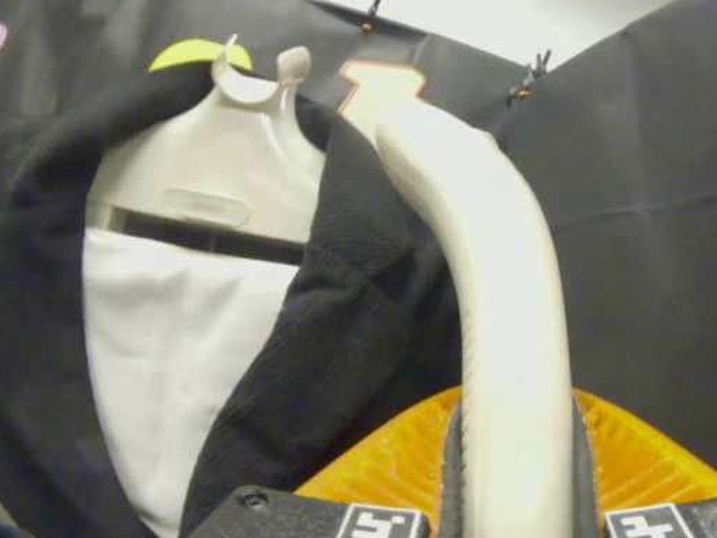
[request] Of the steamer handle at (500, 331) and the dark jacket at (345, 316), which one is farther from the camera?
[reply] The dark jacket.
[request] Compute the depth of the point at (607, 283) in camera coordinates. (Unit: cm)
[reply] ~53.0 centimetres.
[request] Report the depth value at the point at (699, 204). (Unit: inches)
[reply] ~15.6 inches.
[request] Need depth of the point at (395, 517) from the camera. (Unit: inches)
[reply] ~2.9 inches.
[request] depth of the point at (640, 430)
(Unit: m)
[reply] ~0.096 metres.
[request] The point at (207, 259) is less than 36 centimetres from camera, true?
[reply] Yes.
